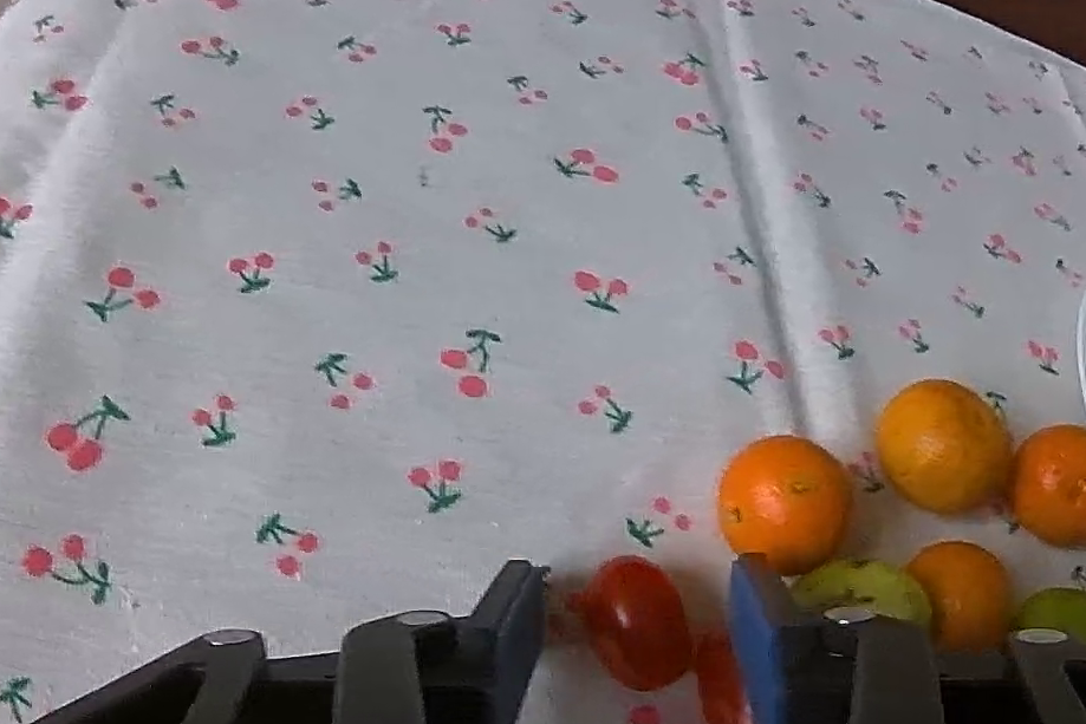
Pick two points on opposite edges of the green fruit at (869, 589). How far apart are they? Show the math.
Actual size ≈ 2.6 cm
Edge pixels: (800, 578), (929, 600)
Apparent size = √((929 - 800)² + (600 - 578)²) = 131 px
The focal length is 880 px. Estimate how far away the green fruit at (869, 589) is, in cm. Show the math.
Distance from the camera = focal length · actual size / apparent size = 880 · 2.6 / 131 = 17.5 cm
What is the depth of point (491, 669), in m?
0.102
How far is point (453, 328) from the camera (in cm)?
20.4
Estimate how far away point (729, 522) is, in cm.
18.5
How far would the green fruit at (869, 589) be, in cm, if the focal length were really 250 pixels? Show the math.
Distance from the camera = focal length · actual size / apparent size = 250 · 2.6 / 131 = 5.0 cm
